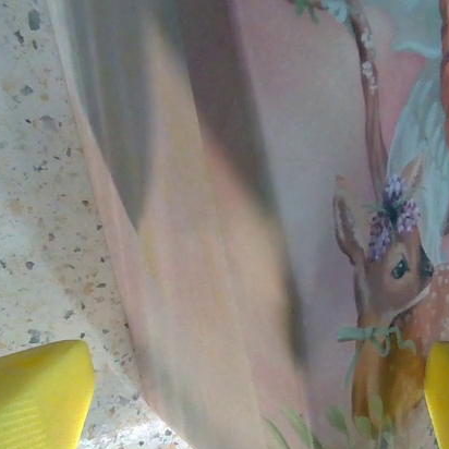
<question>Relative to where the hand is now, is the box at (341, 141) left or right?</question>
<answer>Right.</answer>
